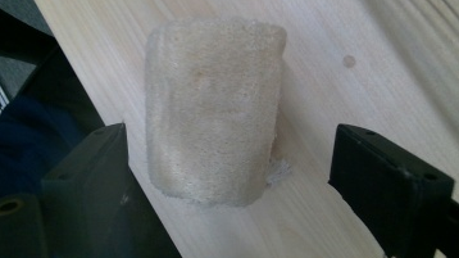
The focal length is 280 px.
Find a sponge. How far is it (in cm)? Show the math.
Position in the image: (213, 112)
Opposite edges: (200, 204), (219, 19)
Span in pixels = sqrt((219 - 200)^2 + (204 - 19)^2) = 186 px
True span ≈ 7.6 cm
Depth = focal length * true span / span in pixels = 280 * 7.6 / 186 = 11.4 cm
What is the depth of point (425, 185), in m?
0.06
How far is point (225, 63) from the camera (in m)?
0.11
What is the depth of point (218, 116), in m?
0.11
